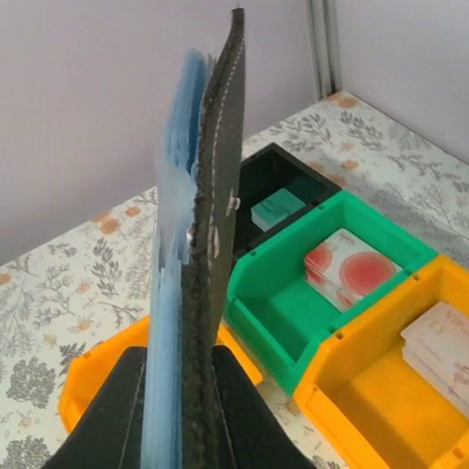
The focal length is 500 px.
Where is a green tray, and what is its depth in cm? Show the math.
Location: (281, 317)
Edges: (276, 233), (355, 316)
Size in pixels = √((355 - 276)² + (316 - 233)²) = 115 px
True size ≈ 11.4 cm
Distance from the camera = focal length × true size / size in pixels = 500 × 11.4 / 115 = 49.6 cm
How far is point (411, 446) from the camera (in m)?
0.41
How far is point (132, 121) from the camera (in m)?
0.72
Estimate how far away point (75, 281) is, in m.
0.65
